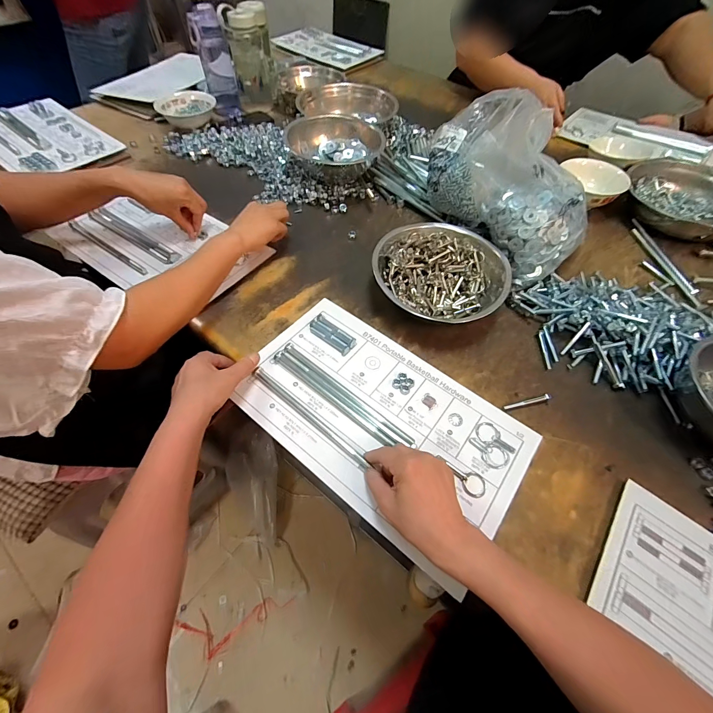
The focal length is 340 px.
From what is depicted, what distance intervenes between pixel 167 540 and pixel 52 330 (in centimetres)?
22.9

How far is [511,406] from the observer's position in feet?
1.531

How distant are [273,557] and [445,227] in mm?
982

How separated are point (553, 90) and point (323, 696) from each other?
169.1 centimetres

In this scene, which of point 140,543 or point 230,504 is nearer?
point 140,543

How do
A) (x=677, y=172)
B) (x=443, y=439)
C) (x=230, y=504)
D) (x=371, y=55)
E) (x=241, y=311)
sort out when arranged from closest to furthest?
(x=443, y=439) → (x=241, y=311) → (x=677, y=172) → (x=230, y=504) → (x=371, y=55)

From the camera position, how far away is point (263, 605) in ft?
3.032

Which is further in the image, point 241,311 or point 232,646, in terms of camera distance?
point 232,646

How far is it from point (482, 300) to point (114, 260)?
651mm

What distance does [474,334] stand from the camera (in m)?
0.543

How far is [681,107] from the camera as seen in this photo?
137.2cm

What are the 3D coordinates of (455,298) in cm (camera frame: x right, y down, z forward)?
(16.7, -9.8, 56.8)

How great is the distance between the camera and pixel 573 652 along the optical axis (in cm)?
25.2

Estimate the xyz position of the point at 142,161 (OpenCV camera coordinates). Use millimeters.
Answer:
(-524, -477, 825)

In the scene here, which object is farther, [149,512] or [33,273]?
[33,273]

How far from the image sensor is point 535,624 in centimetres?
26.7

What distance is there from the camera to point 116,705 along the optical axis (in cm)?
20.9

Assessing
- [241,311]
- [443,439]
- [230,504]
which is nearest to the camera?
[443,439]

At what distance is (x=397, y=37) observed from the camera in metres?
1.987

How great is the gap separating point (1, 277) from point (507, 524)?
0.555 m

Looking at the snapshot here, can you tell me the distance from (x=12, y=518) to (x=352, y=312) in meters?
0.671

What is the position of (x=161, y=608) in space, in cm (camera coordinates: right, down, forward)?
(-14.8, 19.2, 25.6)

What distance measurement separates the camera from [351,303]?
1.876 ft
